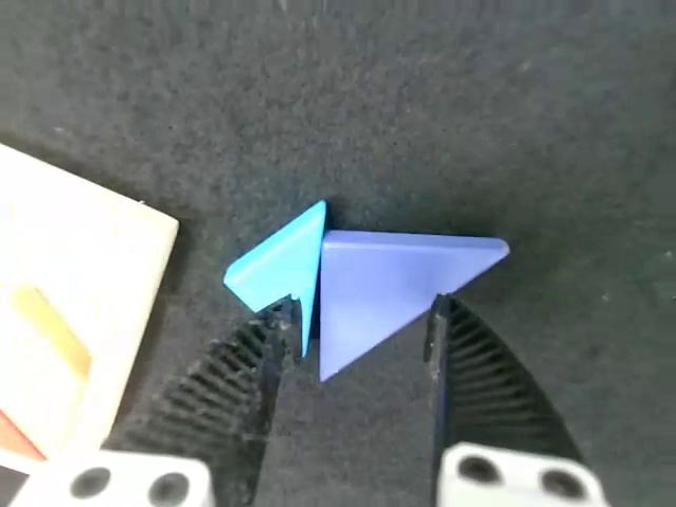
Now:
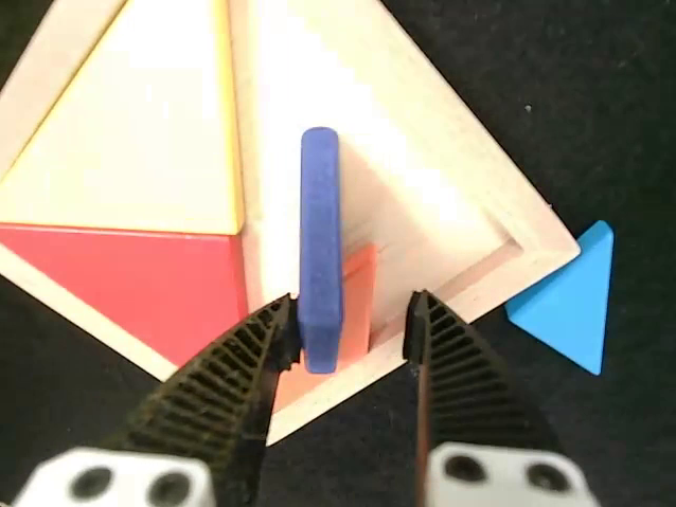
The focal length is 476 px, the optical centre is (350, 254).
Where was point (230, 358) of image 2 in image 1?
on the gripper
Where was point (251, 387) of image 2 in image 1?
on the gripper
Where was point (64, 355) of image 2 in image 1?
out of view
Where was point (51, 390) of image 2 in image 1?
out of view
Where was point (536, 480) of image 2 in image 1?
on the gripper
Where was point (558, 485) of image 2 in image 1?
on the gripper
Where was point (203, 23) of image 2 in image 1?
out of view
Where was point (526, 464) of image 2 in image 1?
on the gripper
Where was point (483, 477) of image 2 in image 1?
on the gripper
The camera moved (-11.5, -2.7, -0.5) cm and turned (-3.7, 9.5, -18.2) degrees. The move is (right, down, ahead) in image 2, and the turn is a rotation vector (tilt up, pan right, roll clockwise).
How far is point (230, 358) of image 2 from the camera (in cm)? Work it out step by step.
In image 1: it moves with the camera, so can't triangulate
Estimated depth ~ 10.3 cm
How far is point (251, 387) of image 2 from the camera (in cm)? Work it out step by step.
In image 1: it moves with the camera, so can't triangulate
Estimated depth ~ 9.6 cm
